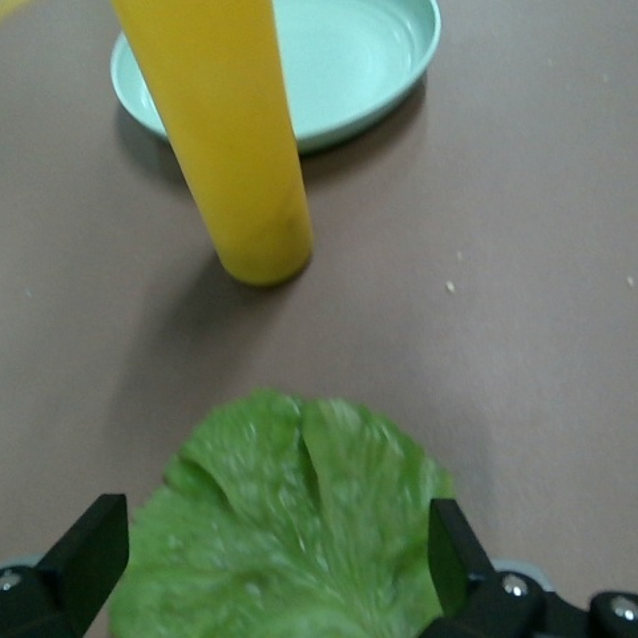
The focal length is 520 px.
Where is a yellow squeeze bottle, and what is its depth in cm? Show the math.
Location: (227, 133)
Opposite edges: (174, 150), (287, 103)
Apparent size = √((287 − 174)² + (150 − 103)²) = 122 px
Physical size ≈ 4.3 cm
Depth = focal length × physical size / apparent size = 520 × 4.3 / 122 = 18.3 cm
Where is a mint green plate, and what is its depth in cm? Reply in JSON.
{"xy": [354, 53], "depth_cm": 31.7}
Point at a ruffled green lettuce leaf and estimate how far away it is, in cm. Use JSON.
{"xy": [287, 532], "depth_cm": 17.2}
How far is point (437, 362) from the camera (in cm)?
21.3
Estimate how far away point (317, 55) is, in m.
0.321
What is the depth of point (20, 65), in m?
0.368
